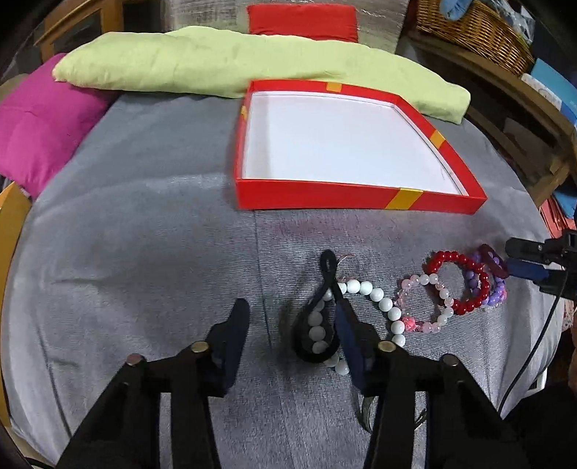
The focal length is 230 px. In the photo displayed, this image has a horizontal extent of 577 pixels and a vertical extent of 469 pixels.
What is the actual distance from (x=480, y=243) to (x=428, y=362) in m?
0.192

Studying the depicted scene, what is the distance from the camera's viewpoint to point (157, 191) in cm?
18.3

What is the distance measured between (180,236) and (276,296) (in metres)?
0.086

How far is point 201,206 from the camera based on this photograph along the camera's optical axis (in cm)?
17.6

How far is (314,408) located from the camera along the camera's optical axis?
0.329 feet

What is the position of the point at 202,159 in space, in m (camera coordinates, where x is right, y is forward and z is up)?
(-0.089, 0.213, 0.078)

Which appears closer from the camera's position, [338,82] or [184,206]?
[184,206]

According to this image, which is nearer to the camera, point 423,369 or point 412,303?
point 423,369

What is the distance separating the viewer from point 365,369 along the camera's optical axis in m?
0.068

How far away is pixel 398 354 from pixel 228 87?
38.6 cm

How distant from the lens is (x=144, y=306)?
12.3cm

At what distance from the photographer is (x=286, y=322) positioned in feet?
0.421

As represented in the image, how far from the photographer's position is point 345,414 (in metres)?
0.098

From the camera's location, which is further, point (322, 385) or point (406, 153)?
point (406, 153)

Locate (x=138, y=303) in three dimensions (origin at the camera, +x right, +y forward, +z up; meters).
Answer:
(-0.103, 0.123, -0.046)

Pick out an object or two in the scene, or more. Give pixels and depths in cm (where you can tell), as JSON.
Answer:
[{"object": "red bead bracelet", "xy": [459, 280]}, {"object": "empty red box", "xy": [312, 197], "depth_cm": 16.5}, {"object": "pink bead bracelet", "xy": [426, 302]}, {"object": "white bead strand", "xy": [363, 291]}, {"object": "green cushion", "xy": [217, 61], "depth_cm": 26.1}]

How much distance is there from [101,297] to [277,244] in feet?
0.470

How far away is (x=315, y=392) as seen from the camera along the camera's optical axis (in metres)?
0.106
